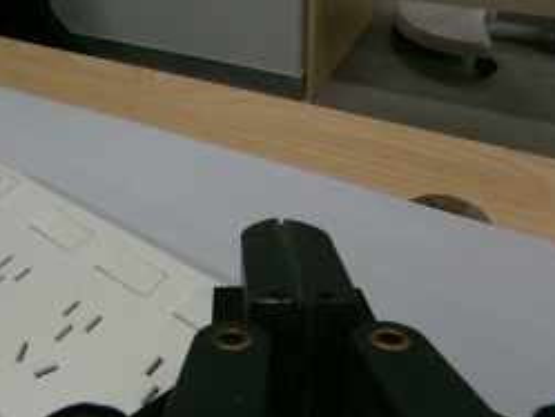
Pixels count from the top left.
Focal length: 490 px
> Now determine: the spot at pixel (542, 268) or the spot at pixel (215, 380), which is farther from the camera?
the spot at pixel (542, 268)
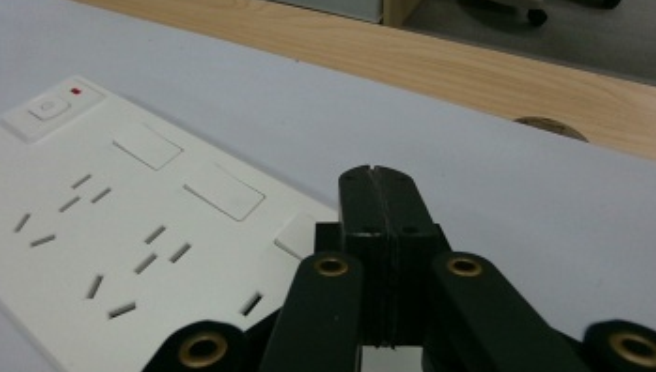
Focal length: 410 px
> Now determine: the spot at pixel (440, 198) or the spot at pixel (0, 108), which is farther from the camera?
the spot at pixel (0, 108)
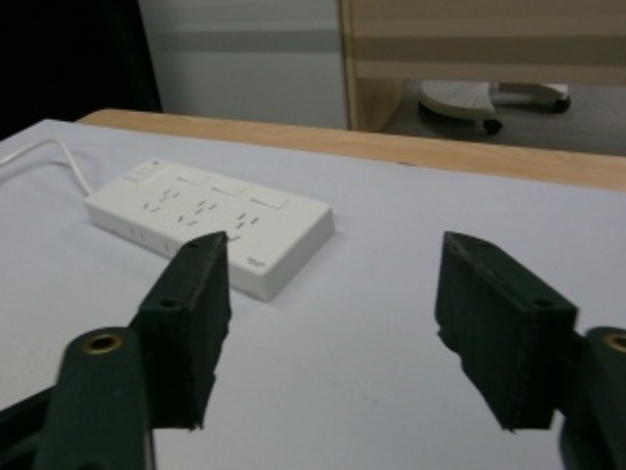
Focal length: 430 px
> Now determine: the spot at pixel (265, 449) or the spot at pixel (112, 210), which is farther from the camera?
the spot at pixel (112, 210)
